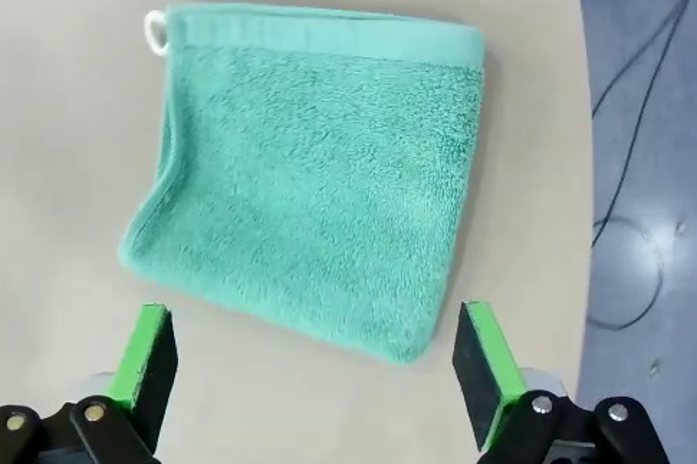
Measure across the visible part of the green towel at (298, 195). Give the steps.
True span ≈ 16.3 cm
Opposite edges: (273, 320), (335, 12)
Apparent span = √((335 − 273)² + (320 − 12)²) = 314 px
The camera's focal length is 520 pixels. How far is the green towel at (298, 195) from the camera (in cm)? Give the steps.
Distance = focal length × true span ÷ apparent span = 520 × 16.3 ÷ 314 = 27.0 cm
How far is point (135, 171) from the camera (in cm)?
34.1
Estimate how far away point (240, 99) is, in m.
0.281
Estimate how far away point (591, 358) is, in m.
1.013
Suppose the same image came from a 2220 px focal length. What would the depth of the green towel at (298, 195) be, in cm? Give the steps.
Distance = focal length × true span ÷ apparent span = 2220 × 16.3 ÷ 314 = 115.2 cm
